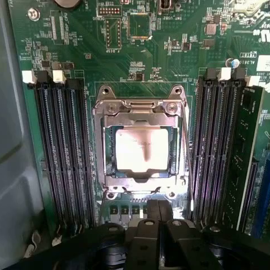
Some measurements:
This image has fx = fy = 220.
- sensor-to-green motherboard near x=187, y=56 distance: 16.4 centimeters
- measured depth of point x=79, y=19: 15.6 centimeters
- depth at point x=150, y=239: 8.9 centimeters
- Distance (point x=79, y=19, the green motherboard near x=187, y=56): 8.1 centimeters
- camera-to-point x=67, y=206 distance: 20.7 centimeters
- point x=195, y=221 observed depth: 21.1 centimeters
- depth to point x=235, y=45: 16.1 centimeters
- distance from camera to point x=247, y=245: 8.3 centimeters
